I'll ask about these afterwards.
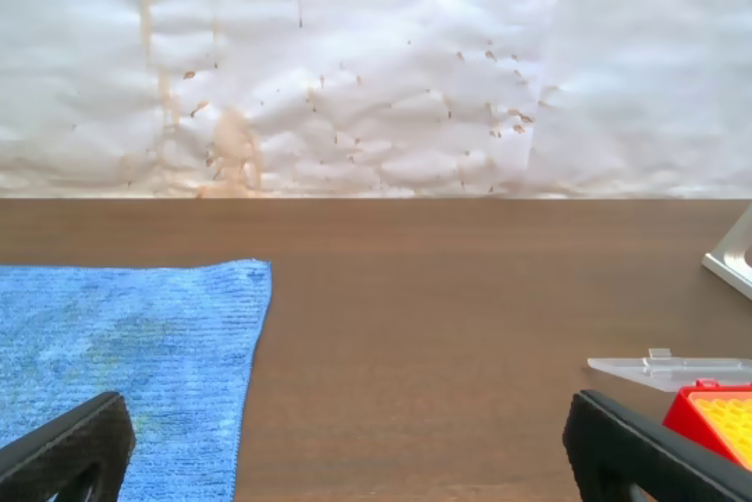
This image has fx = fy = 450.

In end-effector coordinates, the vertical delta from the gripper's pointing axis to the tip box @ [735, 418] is 0.108 meters down.
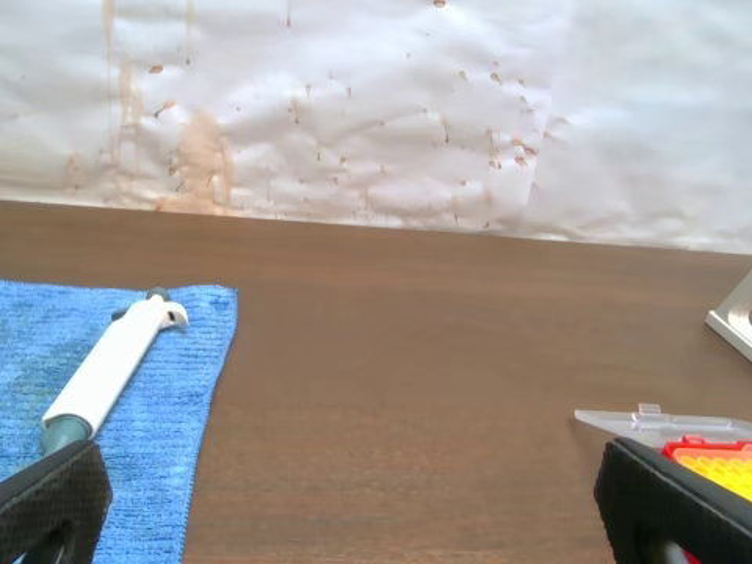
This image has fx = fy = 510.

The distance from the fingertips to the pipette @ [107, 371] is 0.276 meters.
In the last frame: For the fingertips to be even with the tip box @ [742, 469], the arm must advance 0.131 meters.
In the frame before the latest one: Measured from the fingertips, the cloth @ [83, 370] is 0.307 meters away.
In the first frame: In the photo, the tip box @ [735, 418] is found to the right of the gripper.
